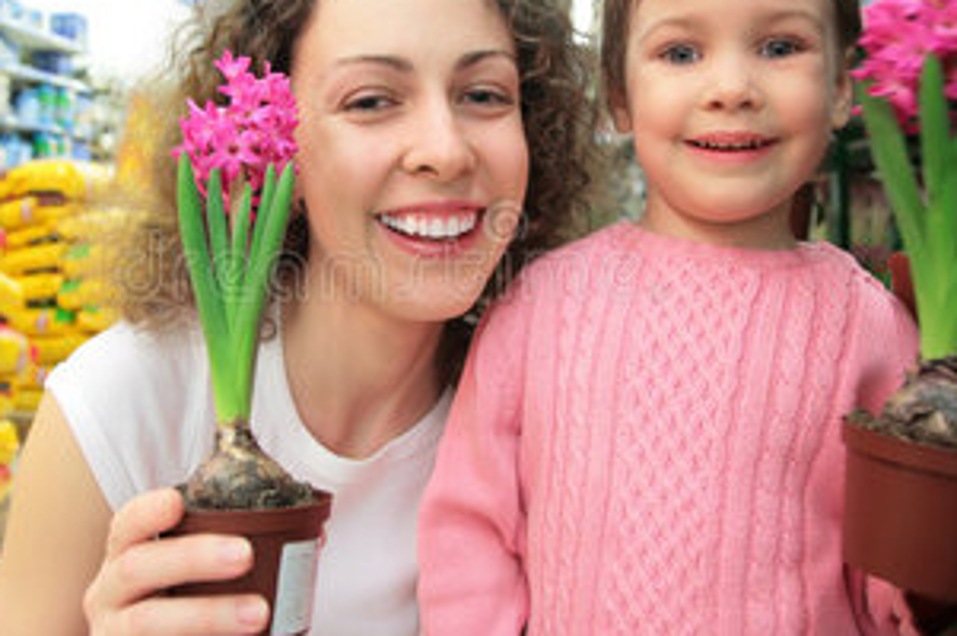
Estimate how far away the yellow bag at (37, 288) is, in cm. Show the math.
Opposite edges: (17, 281), (63, 281)
Actual span ≈ 24.9 cm
Span in pixels = 63 - 17 = 46 px
Focal length ≈ 910 px
Distance = focal length × actual span / span in pixels = 910 × 24.9 / 46 = 492.6 cm
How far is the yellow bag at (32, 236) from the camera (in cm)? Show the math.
Opposite edges: (5, 243), (59, 234)
Actual span ≈ 28.8 cm
Span in pixels = √((59 - 5)² + (243 - 234)²) = 55 px
Distance = focal length × actual span / span in pixels = 910 × 28.8 / 55 = 476.5 cm
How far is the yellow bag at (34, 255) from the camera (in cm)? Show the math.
Opposite edges: (1, 262), (65, 253)
Actual span ≈ 34.1 cm
Span in pixels = √((65 - 1)² + (262 - 253)²) = 65 px
Distance = focal length × actual span / span in pixels = 910 × 34.1 / 65 = 477.4 cm
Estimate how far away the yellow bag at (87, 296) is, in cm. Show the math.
Opposite edges: (56, 297), (111, 293)
Actual span ≈ 8.5 cm
Span in pixels = √((111 - 56)² + (297 - 293)²) = 55 px
Distance = focal length × actual span / span in pixels = 910 × 8.5 / 55 = 140.6 cm
